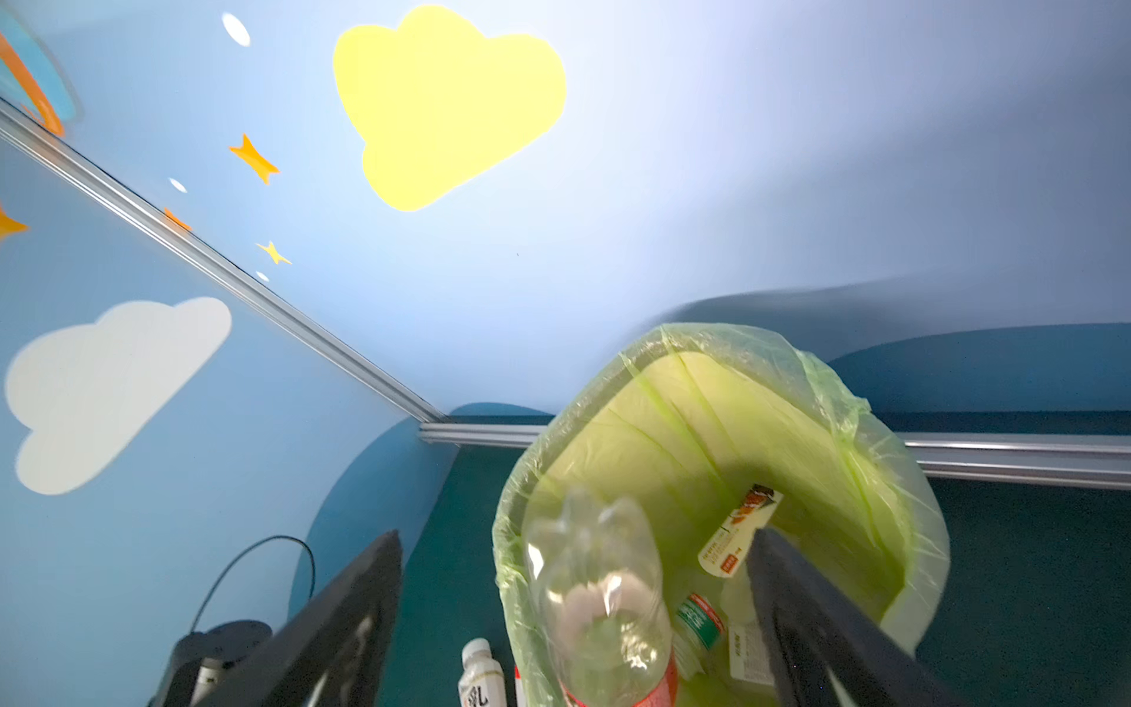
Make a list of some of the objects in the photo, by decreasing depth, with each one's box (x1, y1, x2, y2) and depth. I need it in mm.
1. white bottle: [458, 638, 507, 707], 534 mm
2. trash bin: [492, 324, 950, 707], 401 mm

